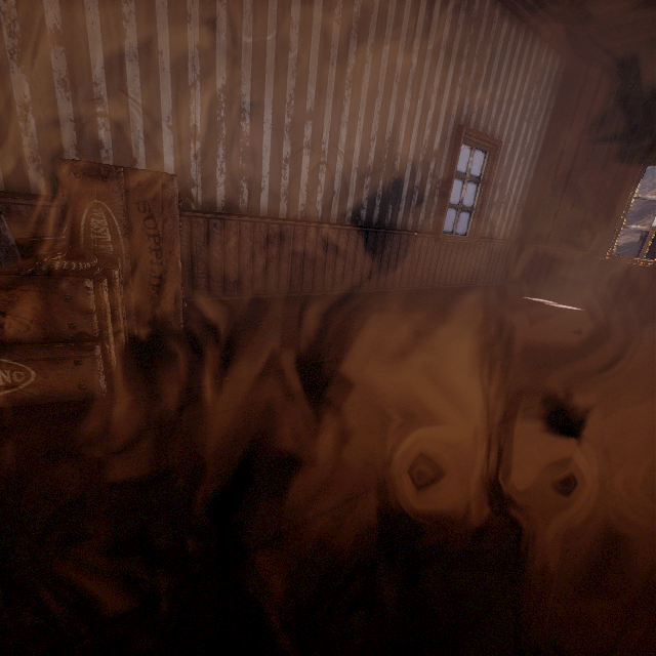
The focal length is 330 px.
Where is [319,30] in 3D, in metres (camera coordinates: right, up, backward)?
(-0.08, 2.83, -3.12)

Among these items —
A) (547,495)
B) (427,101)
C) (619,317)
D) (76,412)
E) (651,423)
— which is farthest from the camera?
(619,317)

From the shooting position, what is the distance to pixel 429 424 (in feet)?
5.72

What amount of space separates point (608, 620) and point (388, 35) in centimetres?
475

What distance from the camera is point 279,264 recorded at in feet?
12.0

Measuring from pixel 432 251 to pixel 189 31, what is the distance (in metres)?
3.84

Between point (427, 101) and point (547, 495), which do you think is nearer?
point (547, 495)

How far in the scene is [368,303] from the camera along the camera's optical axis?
3.97 meters

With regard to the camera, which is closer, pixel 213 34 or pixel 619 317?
pixel 213 34

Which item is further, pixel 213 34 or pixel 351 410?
pixel 213 34

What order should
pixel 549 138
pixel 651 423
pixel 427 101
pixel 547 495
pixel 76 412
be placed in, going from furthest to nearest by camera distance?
pixel 549 138 > pixel 427 101 > pixel 651 423 > pixel 76 412 > pixel 547 495

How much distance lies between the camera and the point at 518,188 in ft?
19.2

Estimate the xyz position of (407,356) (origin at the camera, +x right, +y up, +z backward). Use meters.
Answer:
(0.63, -0.22, -2.58)

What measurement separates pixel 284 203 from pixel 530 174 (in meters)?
5.00

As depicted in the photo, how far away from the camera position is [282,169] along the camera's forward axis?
337 cm

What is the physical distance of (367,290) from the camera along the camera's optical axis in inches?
180

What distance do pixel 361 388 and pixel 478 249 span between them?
15.6 feet

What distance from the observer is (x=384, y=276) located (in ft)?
15.3

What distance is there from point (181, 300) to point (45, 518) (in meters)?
1.54

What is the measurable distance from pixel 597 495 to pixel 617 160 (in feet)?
19.4

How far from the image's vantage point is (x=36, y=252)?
1.56 metres

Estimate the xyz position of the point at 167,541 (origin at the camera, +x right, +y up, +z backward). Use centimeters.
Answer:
(-49, -65, -100)

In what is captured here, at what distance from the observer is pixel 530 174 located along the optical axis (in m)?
5.93
